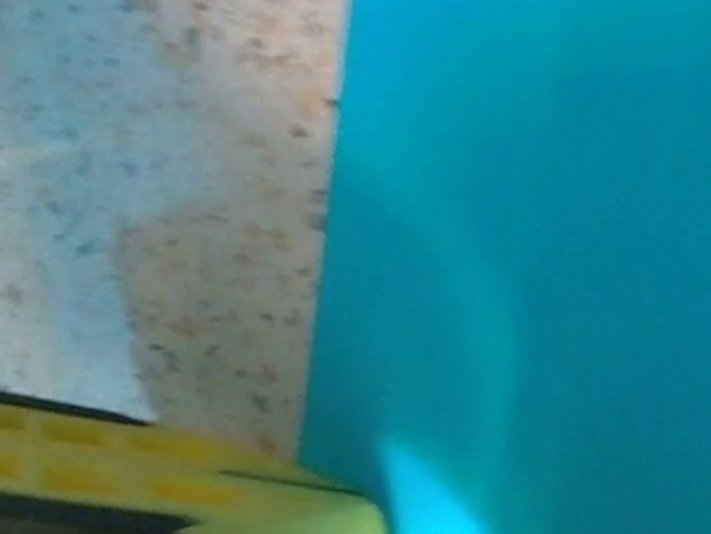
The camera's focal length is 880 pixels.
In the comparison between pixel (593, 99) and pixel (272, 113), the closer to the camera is pixel (593, 99).
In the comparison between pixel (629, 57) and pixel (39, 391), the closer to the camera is pixel (629, 57).
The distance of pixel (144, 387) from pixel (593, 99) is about 8.5 cm.
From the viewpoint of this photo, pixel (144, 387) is 14.0 cm away.
